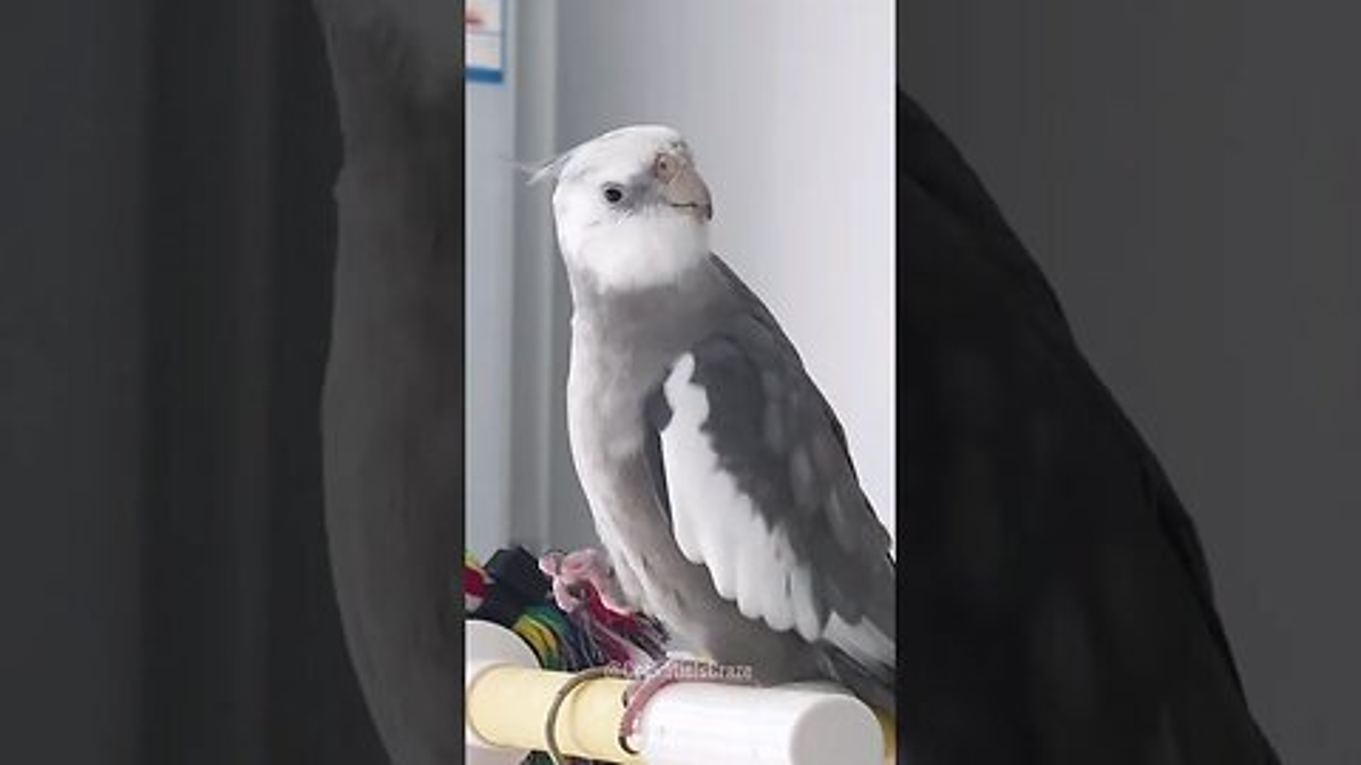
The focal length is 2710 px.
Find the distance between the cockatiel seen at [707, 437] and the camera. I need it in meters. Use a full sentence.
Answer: The camera is separated from the cockatiel seen at [707, 437] by 0.72m.
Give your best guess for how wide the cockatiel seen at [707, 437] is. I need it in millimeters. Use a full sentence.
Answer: The real width of the cockatiel seen at [707, 437] is roughly 66mm.
